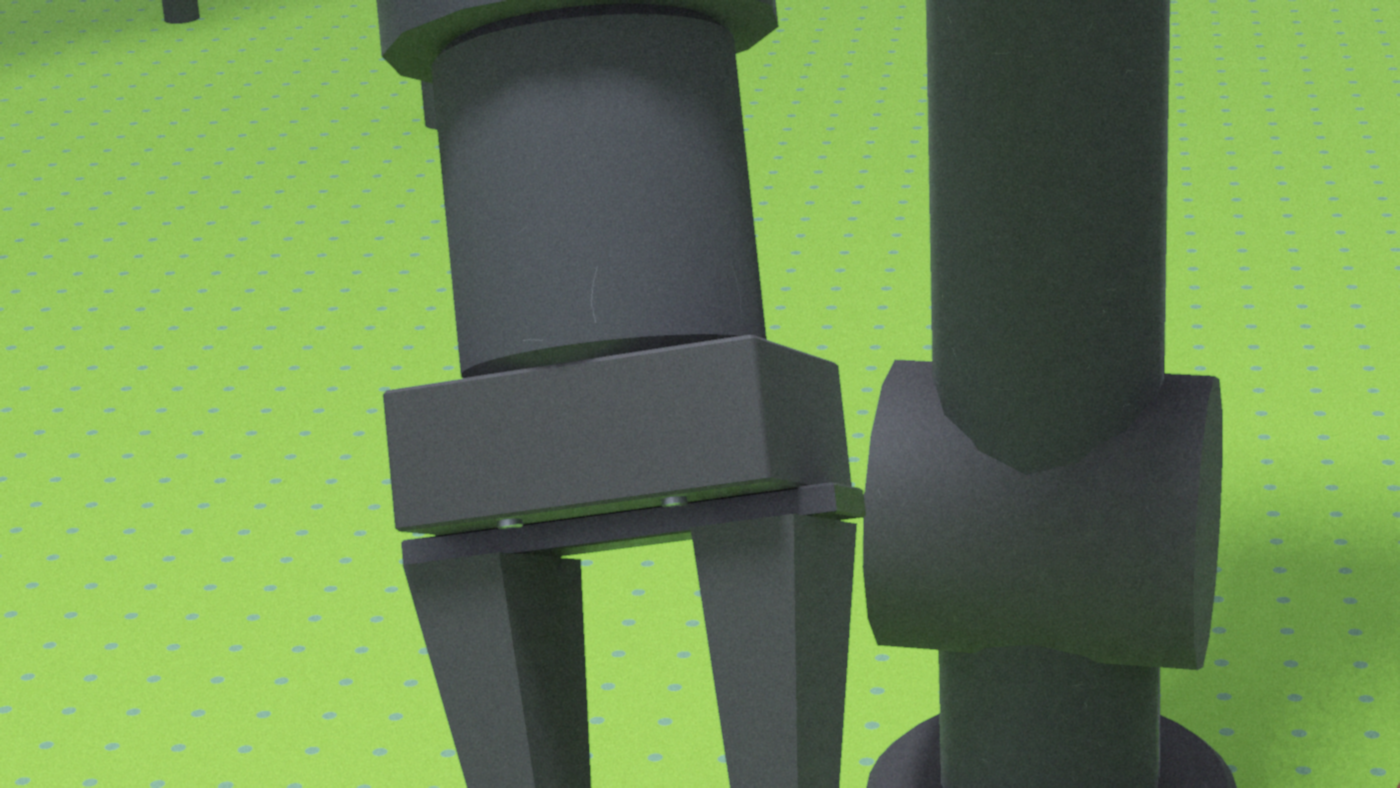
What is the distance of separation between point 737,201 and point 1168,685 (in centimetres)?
68.3

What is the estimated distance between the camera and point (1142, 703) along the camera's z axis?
1.029 metres

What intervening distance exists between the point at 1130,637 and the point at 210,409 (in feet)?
2.243

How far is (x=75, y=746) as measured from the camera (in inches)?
47.41

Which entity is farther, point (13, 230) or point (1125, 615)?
point (13, 230)

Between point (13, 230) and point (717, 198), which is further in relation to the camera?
point (13, 230)

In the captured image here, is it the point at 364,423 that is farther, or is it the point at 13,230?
the point at 13,230

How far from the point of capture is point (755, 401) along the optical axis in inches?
21.01

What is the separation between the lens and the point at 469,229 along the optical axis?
560 mm

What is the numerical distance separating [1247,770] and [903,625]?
8.08 inches

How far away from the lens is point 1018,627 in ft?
3.260

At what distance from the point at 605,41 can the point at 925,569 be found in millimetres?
466

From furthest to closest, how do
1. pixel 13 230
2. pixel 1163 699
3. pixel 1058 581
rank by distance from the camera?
1. pixel 13 230
2. pixel 1163 699
3. pixel 1058 581

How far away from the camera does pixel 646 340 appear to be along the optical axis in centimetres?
54.5

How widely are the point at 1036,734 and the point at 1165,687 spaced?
19.7 cm

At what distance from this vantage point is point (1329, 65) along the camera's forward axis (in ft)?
6.461

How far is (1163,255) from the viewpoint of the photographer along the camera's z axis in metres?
0.980

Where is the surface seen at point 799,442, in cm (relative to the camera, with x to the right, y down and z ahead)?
(1.9, 0.9, 55.3)

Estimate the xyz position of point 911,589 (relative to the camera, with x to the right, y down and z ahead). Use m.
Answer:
(0.074, 0.068, 0.995)

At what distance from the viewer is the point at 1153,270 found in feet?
3.180

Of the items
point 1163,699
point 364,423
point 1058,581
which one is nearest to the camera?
point 1058,581

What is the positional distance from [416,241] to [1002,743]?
2.642 ft

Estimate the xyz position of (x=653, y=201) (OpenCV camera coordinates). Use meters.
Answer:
(-0.009, -0.037, 0.549)
